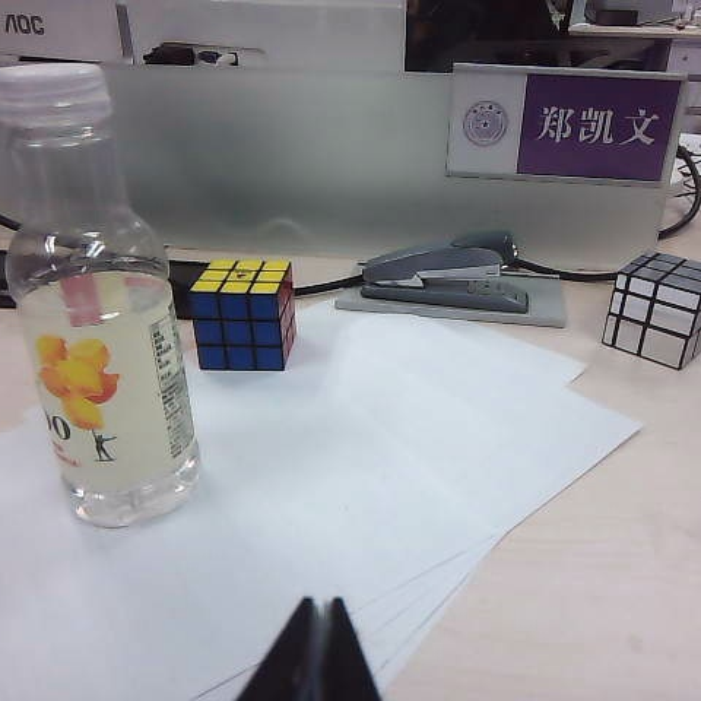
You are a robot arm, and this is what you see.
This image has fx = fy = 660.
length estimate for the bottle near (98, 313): 20.1 centimetres
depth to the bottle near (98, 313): 26.7 centimetres
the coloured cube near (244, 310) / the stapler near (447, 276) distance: 17.6 centimetres
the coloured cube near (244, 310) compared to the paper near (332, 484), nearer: The paper
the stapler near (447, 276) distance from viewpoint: 52.6 centimetres
